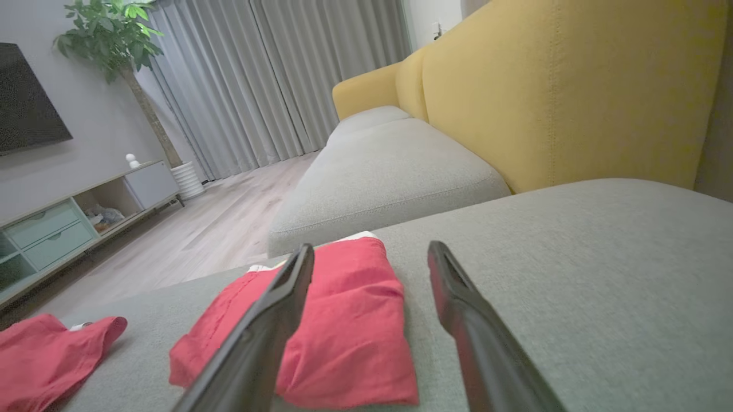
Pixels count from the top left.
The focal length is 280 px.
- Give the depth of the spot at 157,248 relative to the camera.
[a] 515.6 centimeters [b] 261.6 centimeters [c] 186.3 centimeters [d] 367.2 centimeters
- c
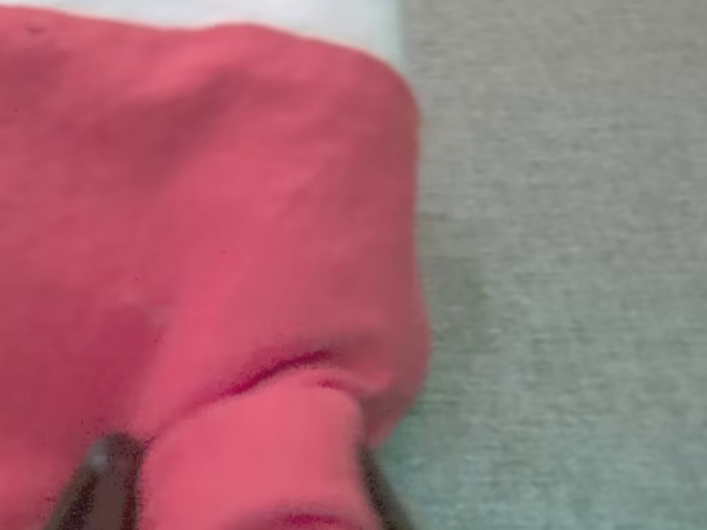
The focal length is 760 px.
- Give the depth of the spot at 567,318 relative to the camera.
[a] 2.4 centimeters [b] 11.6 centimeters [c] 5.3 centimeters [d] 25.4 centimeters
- b
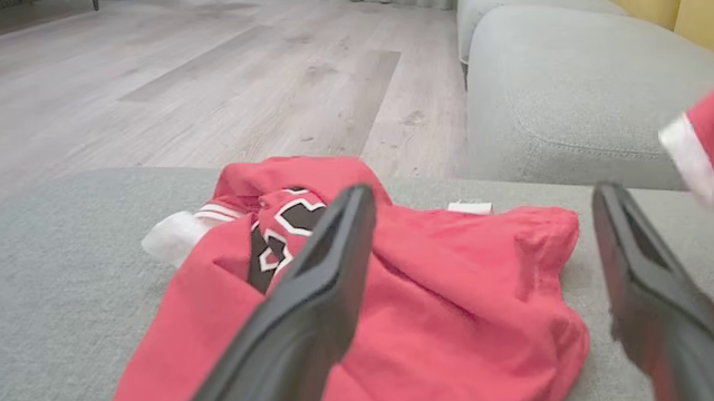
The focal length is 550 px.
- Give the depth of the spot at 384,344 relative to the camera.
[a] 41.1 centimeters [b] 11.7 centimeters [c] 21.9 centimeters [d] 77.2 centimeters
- c
